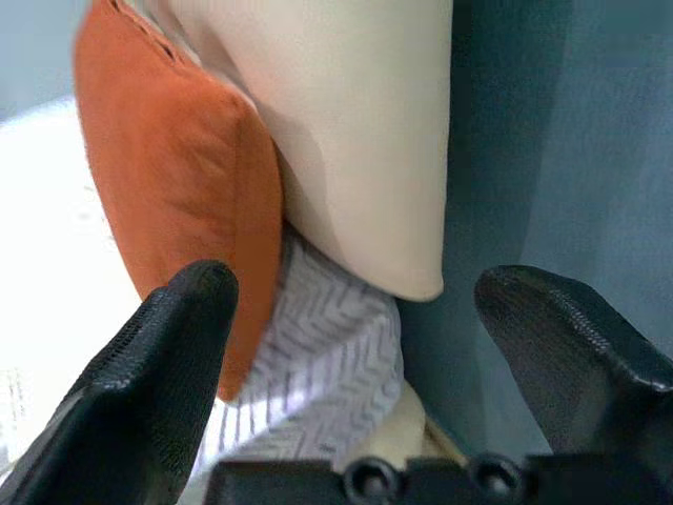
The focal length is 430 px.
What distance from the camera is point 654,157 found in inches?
8.12

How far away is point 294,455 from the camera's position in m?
0.337

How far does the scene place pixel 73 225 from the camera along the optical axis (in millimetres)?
511

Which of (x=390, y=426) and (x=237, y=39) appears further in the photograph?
(x=390, y=426)

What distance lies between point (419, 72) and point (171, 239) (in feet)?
0.520

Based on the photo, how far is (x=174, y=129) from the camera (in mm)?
219

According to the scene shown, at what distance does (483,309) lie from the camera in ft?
0.340

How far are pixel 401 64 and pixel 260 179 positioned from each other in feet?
0.302

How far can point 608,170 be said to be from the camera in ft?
0.745

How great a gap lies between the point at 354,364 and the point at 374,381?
34mm

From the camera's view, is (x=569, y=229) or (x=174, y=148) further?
(x=569, y=229)

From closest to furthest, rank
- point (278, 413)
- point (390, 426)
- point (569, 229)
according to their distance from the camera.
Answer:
1. point (569, 229)
2. point (278, 413)
3. point (390, 426)

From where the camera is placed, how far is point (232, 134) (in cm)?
20.6

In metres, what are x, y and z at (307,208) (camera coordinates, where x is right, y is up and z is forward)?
(-0.019, 0.025, 0.271)

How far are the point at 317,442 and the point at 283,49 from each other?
290 mm

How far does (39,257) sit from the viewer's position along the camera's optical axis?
477mm

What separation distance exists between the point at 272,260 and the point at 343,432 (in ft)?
0.599

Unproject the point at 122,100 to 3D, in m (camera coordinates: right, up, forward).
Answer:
(-0.140, 0.096, 0.274)

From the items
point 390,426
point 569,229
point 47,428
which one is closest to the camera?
point 47,428

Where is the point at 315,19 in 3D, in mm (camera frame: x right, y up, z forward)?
(-10, 102, 189)

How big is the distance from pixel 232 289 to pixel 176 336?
0.033 meters

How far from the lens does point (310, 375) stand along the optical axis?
0.332 m

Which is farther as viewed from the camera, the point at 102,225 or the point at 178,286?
the point at 102,225
